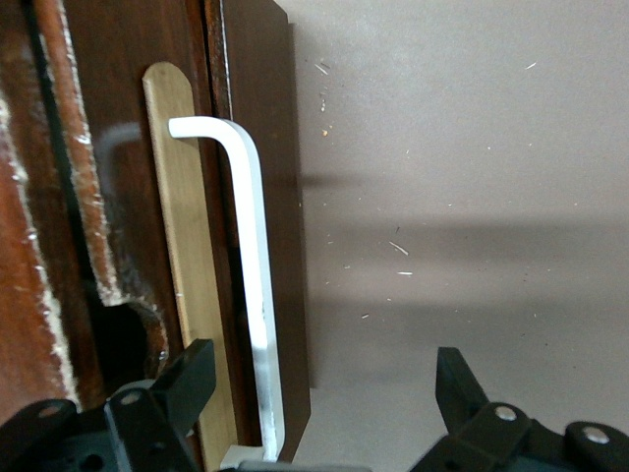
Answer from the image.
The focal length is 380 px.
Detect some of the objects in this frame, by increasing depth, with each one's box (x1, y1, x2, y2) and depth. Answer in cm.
dark brown wooden cabinet: [0, 0, 310, 458]; 12.4 cm
light wooden strip: [143, 63, 237, 471]; 14.1 cm
white handle: [168, 117, 285, 460]; 14.3 cm

